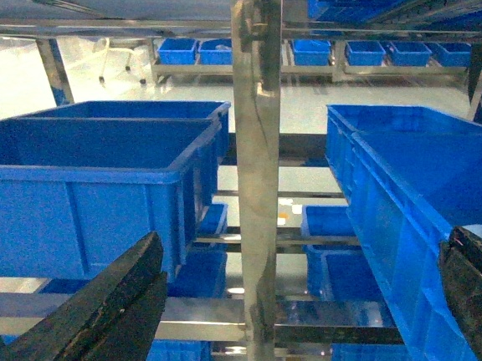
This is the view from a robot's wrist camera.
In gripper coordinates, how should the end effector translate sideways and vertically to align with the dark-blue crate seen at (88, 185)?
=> 9.5 inches left; 6.4 inches down
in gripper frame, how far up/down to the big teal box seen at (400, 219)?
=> 7.4 inches down
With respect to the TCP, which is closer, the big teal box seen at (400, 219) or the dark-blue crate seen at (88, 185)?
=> the big teal box
